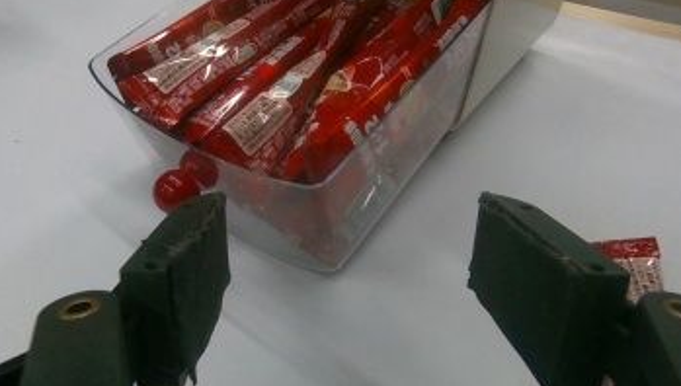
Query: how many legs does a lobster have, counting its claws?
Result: ten legs
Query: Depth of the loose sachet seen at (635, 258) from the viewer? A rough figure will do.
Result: 17 cm
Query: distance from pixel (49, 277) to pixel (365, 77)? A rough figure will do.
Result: 15 cm
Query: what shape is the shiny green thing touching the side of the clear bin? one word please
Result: round, but it's red
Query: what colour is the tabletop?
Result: white or pale grey
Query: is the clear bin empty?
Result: no, it's full of packets
